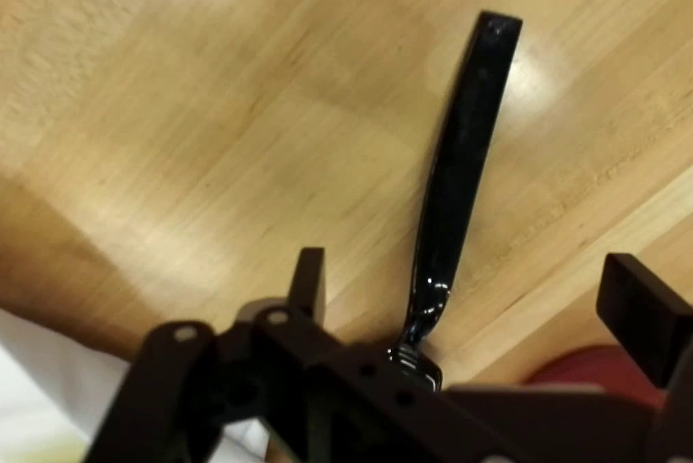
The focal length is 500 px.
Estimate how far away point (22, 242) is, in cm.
19.3
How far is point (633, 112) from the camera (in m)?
0.211
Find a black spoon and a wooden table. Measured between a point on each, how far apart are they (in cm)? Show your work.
Black spoon: at (456, 180), depth ~ 19.9 cm
Wooden table: at (243, 140), depth ~ 18.8 cm
Offset in the image plane ~ 8.2 cm
Depth offset = 19.9 - 18.8 = 1.1 cm
Straight-line distance = sqrt(offset in the image plane**2 + depth offset**2) = sqrt(8.2**2 + 1.1**2) = 8.3 cm
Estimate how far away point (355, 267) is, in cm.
22.9
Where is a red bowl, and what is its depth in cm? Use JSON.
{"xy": [586, 367], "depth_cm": 27.6}
